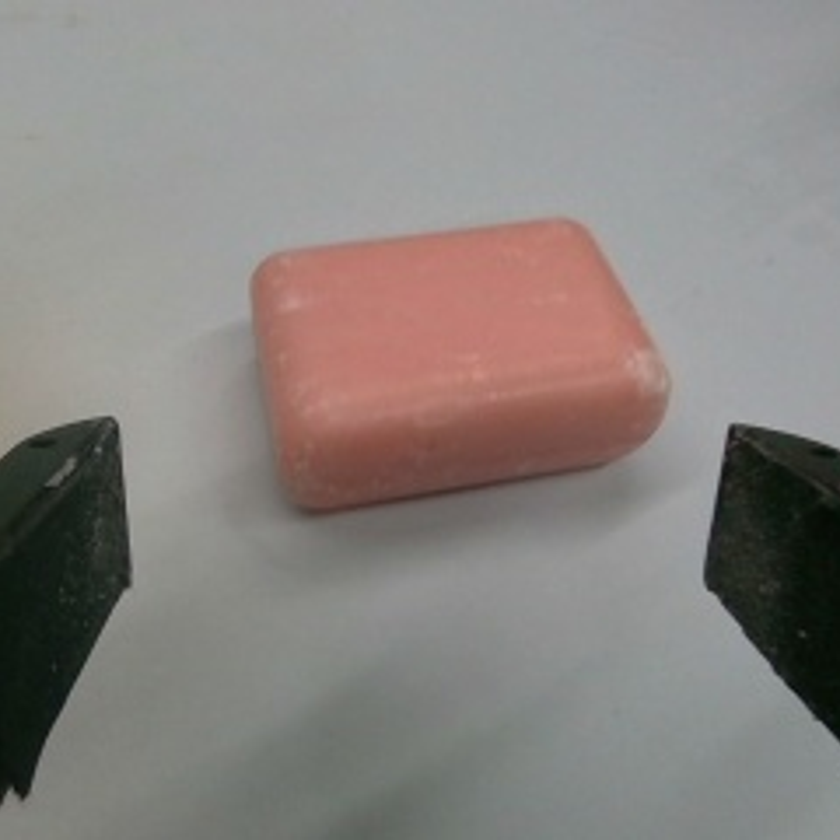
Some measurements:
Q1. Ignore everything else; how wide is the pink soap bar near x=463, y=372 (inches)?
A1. about 2.0 in

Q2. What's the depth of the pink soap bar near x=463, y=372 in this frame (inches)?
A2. about 5.5 in

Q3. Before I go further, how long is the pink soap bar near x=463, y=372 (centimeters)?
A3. about 7.3 cm

